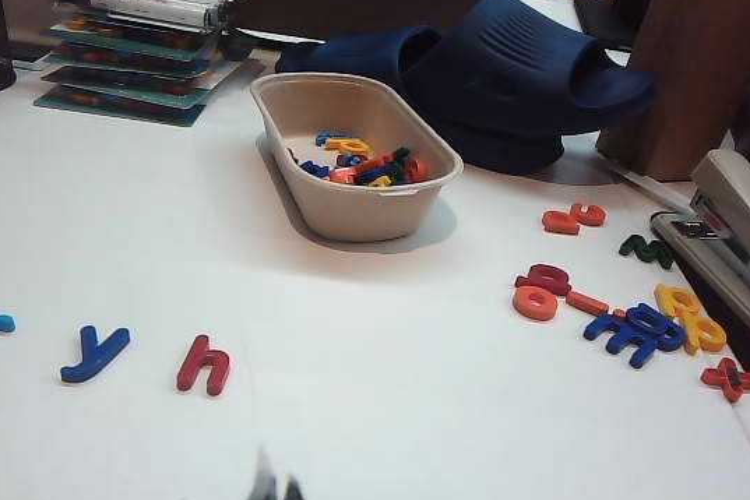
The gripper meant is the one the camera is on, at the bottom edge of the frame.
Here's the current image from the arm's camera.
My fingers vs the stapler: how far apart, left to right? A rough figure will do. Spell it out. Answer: Twenty-six centimetres right
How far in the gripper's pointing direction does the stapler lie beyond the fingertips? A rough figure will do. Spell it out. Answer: Thirty centimetres
